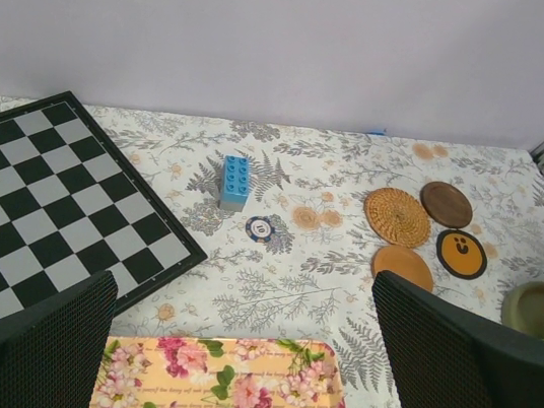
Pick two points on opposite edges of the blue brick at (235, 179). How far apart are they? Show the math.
Physical size ≈ 7.2 cm
Edges: (232, 210), (238, 158)
Size in pixels = sqrt((238 - 232)^2 + (210 - 158)^2) = 52 px
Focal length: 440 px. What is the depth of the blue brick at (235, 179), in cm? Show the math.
Depth = focal length * physical size / size in pixels = 440 * 7.2 / 52 = 60.9 cm
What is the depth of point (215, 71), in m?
0.61
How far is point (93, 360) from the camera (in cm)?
12.7
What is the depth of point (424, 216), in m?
0.67
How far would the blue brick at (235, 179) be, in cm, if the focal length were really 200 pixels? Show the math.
Depth = focal length * physical size / size in pixels = 200 * 7.2 / 52 = 27.7 cm
